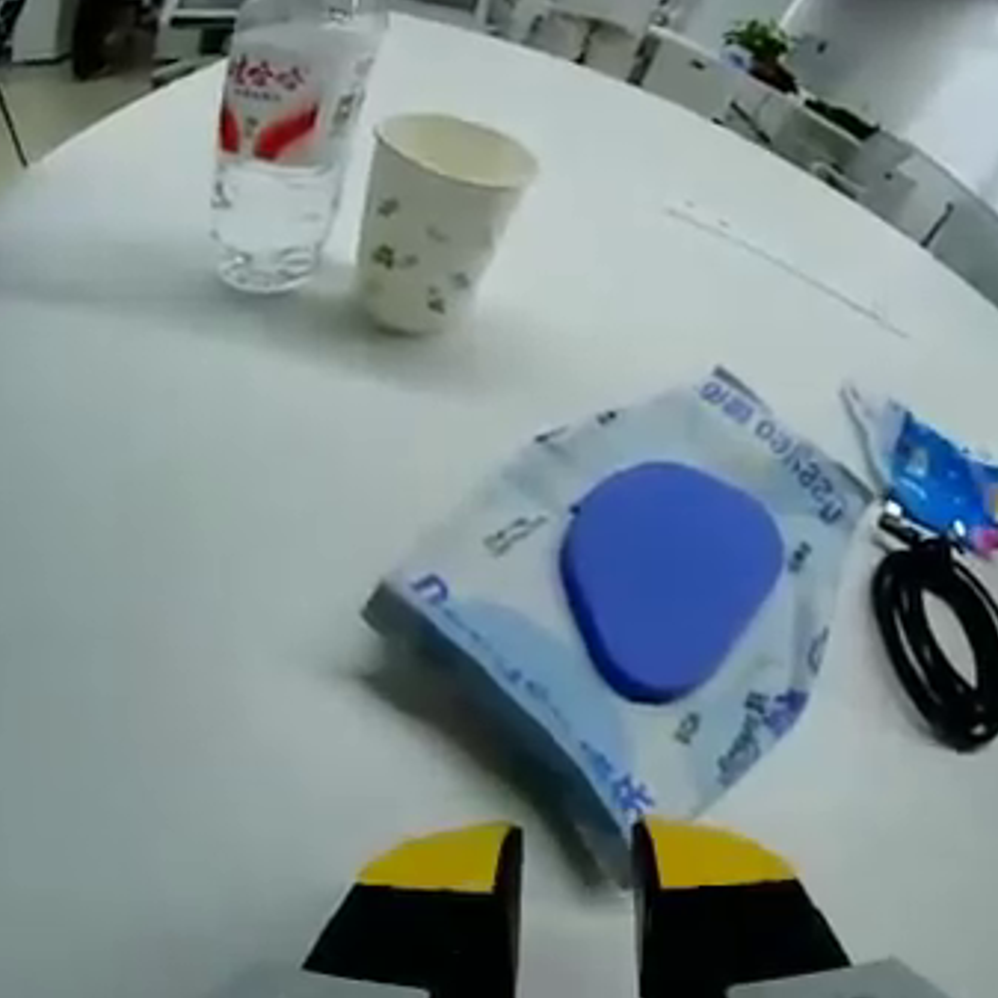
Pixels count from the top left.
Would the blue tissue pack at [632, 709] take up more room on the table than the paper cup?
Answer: Yes.
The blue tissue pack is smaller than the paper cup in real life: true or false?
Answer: False.
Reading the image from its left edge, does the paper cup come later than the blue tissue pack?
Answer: No.
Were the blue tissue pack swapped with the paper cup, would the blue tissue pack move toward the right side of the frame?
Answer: No.
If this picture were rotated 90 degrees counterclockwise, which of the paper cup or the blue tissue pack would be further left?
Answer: The paper cup.
